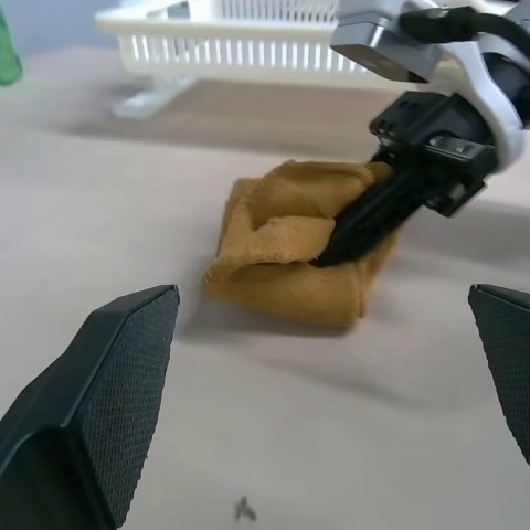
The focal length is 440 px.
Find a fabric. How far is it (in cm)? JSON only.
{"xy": [278, 215], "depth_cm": 20.9}
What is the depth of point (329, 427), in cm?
16.8
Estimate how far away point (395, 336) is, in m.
0.206
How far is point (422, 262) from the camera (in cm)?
25.0
